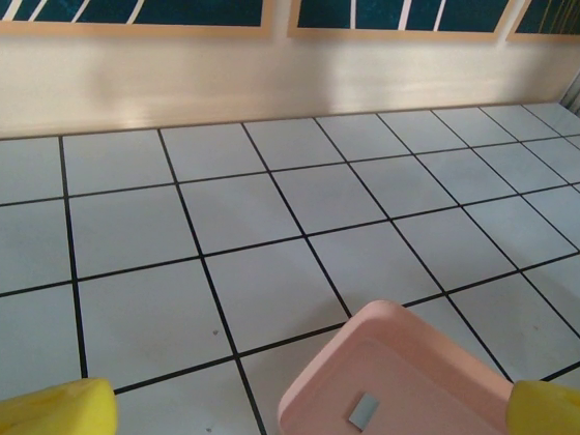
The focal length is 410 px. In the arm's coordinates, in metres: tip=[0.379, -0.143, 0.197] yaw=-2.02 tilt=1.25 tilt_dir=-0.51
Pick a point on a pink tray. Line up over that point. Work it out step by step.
Pink tray: pixel (317, 373)
Where the gripper would land: below the picture
Gap right in the picture ≈ 0.037 m
Gap up in the picture ≈ 0.099 m
Picture right, in the arm's axes = (cos(yaw), sin(yaw)) = (cos(-2.02), sin(-2.02)) = (-0.434, -0.901)
Picture up, in the arm's axes = (-sin(yaw), cos(yaw)) = (0.901, -0.434)
Move = gap right × picture right + gap up × picture up = 0.037 × (-0.434, -0.901) + 0.099 × (0.901, -0.434) = (0.073, -0.076) m
New position = tip + move = (0.379, -0.143) + (0.073, -0.076) = (0.452, -0.219) m
Distance to move = √(0.073² + (-0.076)²) = 0.105 m
Lined up before the move (within 0.02 m)? 0.105 ≥ 0.02, so no
